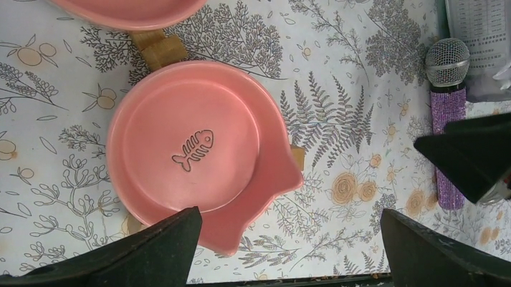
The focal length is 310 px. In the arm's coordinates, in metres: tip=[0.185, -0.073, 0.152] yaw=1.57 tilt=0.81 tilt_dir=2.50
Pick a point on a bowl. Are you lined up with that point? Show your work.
Bowl: at (198, 147)
Going straight down, the gripper lands at: (211, 166)
Gap right in the picture: about -0.010 m
Gap up in the picture: about 0.016 m
Picture right, in the arm's axes = (cos(yaw), sin(yaw)) = (cos(1.57), sin(1.57)) = (0.001, 1.000)
Picture up, in the arm's axes = (-sin(yaw), cos(yaw)) = (-1.000, 0.001)
Move = gap right * picture right + gap up * picture up = -0.010 * (0.001, 1.000) + 0.016 * (-1.000, 0.001) = (-0.016, -0.010) m
Goal = tip + move = (0.185, -0.073) + (-0.016, -0.010) = (0.169, -0.083) m
Distance to move = sqrt((-0.016)^2 + (-0.010)^2) = 0.019 m
Lined up (within 0.02 m)? 0.019 < 0.02, so yes
